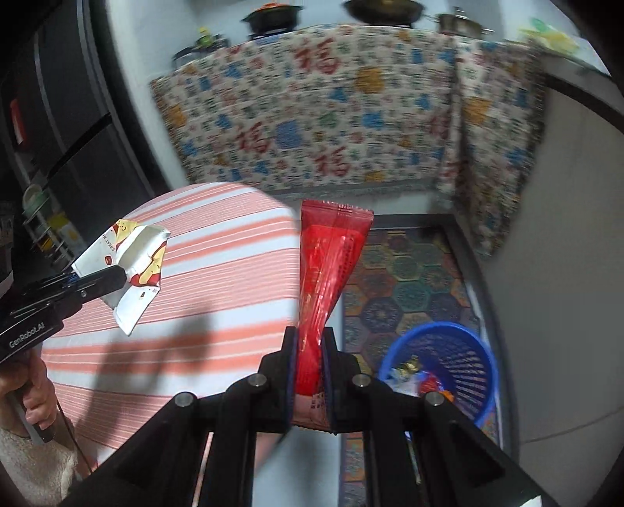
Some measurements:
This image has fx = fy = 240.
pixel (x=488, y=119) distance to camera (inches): 15
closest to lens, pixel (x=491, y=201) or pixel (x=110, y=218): pixel (x=491, y=201)
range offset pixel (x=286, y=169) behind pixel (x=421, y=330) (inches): 13
